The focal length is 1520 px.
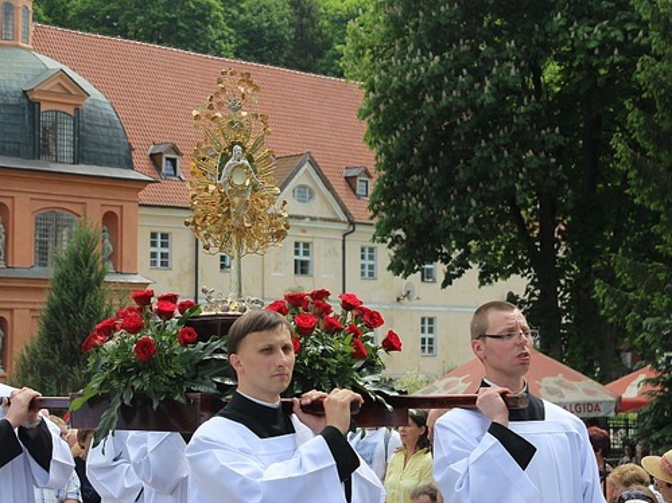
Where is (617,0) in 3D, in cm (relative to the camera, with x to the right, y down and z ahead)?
(619, -553, 3347)

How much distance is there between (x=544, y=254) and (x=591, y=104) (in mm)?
3733

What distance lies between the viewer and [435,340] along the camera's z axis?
61.5 metres

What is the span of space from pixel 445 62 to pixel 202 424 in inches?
1076

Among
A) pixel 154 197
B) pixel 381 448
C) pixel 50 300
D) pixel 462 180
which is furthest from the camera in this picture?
pixel 154 197

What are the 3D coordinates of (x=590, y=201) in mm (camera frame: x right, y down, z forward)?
(5886, -1168, 35224)

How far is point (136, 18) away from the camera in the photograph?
68219 mm

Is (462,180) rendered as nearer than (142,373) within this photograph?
No

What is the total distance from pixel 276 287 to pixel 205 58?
10846mm

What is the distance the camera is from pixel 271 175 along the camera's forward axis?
1205 cm

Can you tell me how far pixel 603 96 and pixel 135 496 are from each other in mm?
25374

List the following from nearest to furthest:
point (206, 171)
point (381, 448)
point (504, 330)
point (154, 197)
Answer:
point (504, 330) < point (206, 171) < point (381, 448) < point (154, 197)

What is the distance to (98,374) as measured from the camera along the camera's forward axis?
311 inches

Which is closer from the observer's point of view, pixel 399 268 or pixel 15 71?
pixel 399 268

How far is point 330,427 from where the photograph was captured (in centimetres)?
640

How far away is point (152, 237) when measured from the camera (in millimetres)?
52545

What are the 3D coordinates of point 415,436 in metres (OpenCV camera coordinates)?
(0.71, 1.66, 13.63)

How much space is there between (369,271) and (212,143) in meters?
47.0

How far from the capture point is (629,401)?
2323 centimetres

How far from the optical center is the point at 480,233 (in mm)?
33804

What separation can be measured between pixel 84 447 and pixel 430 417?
23.4 feet

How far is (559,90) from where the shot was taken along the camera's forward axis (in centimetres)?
3551

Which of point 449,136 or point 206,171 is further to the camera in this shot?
point 449,136
